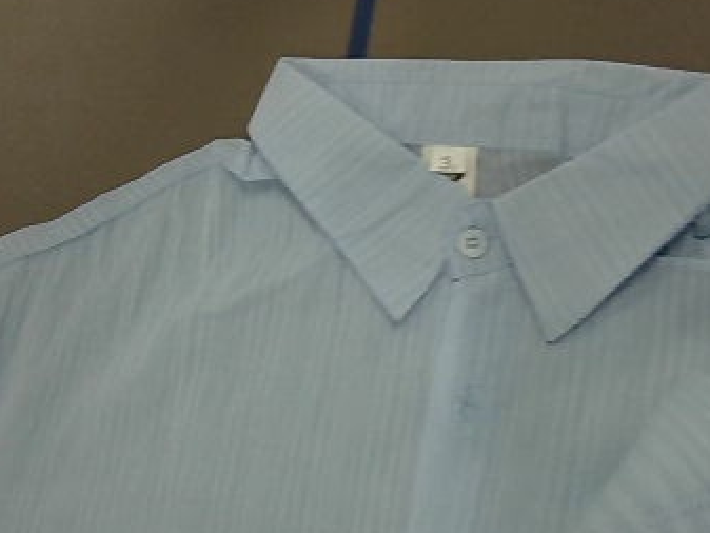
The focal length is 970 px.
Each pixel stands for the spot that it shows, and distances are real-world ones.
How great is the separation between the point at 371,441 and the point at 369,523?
1.30 inches

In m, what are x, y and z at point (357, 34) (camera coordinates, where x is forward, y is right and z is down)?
(0.452, 0.001, -0.107)

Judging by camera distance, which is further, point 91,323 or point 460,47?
point 91,323

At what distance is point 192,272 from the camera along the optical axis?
45.6 cm

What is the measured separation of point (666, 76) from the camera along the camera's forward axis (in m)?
0.386

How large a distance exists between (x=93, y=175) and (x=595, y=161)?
0.248 meters

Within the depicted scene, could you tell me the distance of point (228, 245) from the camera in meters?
0.452

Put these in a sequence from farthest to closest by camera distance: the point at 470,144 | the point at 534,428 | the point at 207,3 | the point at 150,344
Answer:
the point at 207,3 > the point at 150,344 > the point at 470,144 > the point at 534,428

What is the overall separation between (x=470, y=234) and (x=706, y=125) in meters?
0.103

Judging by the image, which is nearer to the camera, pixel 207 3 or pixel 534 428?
pixel 534 428

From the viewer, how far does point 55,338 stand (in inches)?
18.79

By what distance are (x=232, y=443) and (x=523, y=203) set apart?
16.3 centimetres

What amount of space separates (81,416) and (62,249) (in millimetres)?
84

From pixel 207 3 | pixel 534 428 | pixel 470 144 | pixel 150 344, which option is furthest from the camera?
pixel 207 3

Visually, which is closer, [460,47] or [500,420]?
[500,420]

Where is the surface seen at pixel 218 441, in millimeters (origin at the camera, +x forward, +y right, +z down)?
(430, -60, 77)

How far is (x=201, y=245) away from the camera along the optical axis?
0.458m

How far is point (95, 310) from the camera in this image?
1.547 ft

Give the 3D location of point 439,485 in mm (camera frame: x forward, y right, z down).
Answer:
(389, 34, 88)

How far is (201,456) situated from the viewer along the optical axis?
17.00 inches

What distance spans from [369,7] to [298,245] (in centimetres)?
11.6

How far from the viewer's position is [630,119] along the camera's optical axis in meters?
0.390

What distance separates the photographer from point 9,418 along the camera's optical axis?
47.7 centimetres
